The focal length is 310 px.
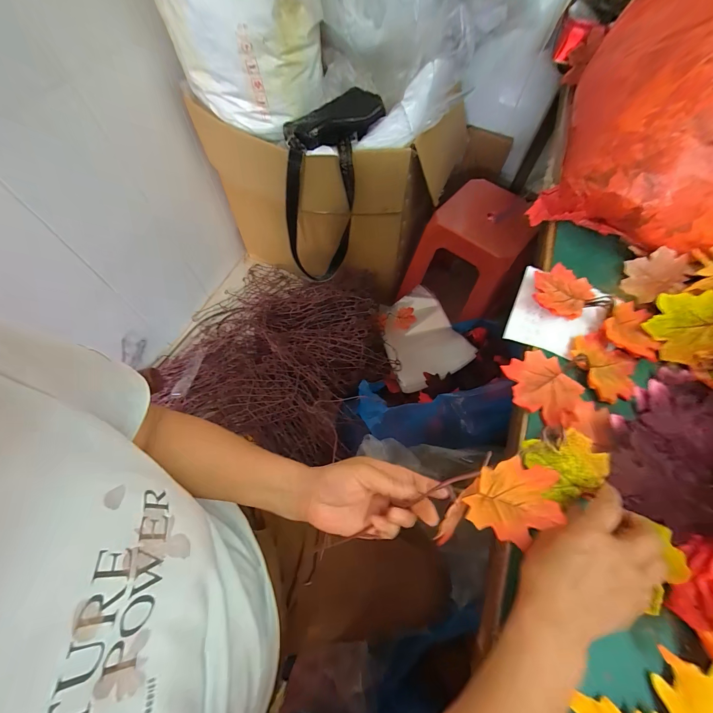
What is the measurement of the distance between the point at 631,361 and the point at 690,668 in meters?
0.30

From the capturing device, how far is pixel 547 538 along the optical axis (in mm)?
286

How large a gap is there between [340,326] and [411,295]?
294mm

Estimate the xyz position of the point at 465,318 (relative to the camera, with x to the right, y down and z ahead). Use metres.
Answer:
(0.372, -0.131, 1.056)

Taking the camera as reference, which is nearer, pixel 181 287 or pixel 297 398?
pixel 297 398

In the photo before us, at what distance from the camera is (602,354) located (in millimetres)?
414

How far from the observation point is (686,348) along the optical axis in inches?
15.32

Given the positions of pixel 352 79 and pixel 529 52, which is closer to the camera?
pixel 352 79

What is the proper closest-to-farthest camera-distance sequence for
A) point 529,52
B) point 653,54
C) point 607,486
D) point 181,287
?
point 607,486 → point 653,54 → point 529,52 → point 181,287

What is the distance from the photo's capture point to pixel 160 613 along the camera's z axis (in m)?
0.22

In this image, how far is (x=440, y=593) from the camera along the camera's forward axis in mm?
490

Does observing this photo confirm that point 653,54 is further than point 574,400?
Yes

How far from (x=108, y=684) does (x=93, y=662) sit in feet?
0.06

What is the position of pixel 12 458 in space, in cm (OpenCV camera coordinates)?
(-19.0, 5.7, 17.1)

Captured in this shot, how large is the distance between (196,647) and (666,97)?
76.0cm

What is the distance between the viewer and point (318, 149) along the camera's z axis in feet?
2.40

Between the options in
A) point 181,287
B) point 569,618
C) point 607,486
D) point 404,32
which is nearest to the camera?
point 569,618

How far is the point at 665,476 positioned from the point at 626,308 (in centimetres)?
23.6

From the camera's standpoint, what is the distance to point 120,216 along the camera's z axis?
39.88 inches

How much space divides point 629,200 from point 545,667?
1.780ft

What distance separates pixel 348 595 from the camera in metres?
0.46

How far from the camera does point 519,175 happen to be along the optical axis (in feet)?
3.67

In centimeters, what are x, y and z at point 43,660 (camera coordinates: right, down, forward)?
(-16.2, 15.7, 16.0)
